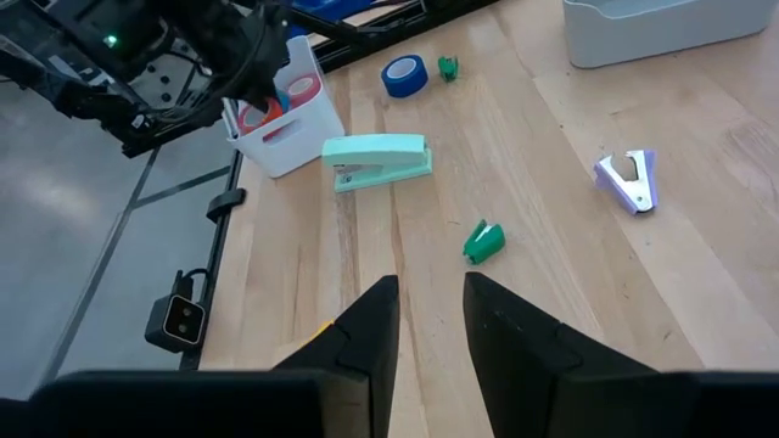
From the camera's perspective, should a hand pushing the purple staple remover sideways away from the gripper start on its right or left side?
left
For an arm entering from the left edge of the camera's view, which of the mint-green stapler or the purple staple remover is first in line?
the mint-green stapler
